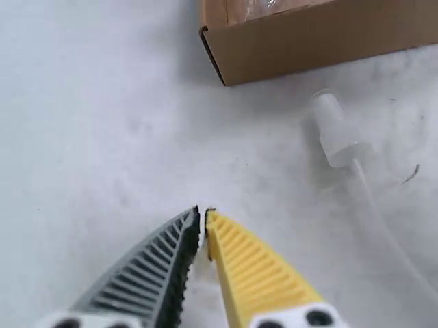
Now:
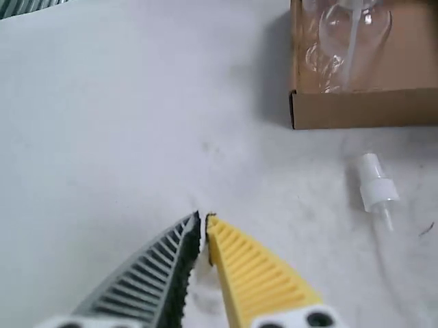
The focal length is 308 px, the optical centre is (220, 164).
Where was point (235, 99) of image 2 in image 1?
[159, 65]
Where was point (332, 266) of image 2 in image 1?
[299, 245]
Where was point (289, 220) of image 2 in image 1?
[238, 196]
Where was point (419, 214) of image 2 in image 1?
[398, 158]
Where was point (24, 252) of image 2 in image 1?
out of view
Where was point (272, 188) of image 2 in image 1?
[213, 161]
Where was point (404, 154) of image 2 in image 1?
[367, 90]
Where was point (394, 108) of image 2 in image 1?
[344, 32]
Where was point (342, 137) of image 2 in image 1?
[290, 84]
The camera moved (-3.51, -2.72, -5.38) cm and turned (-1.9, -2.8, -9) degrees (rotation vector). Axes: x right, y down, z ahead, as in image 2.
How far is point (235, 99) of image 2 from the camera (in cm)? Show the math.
Match in image 1: (159, 65)
Lens distortion: small
With the camera's turn undone = (159, 65) rotated by (1.9, 2.8, 9) degrees = (191, 47)
Parallax in y = 47 - 99 = -52 px
Pixels from centre = 47 - 164 = -117 px
Depth = (focal length * move down - pixels from centre * move ahead) / parallax = (308 * (-2.72) - (-117) * (-5.38)) / (-52) = (-837.76 - 629.46) / (-52) = -1467.22 / (-52) = 28.2 cm
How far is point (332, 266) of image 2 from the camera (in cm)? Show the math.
Match in image 1: (299, 245)
Lens distortion: small
With the camera's turn undone = (299, 245) rotated by (1.9, 2.8, 9) degrees = (301, 248)
Parallax in x = 301 - 332 = -31 px
Pixels from centre = 301 - 220 = 81 px
Depth = (focal length * move right - pixels from centre * move ahead) / parallax = (308 * (-3.51) - 81 * (-5.38)) / (-31) = (-1081.08 - (-435.78)) / (-31) = -645.3 / (-31) = 20.8 cm
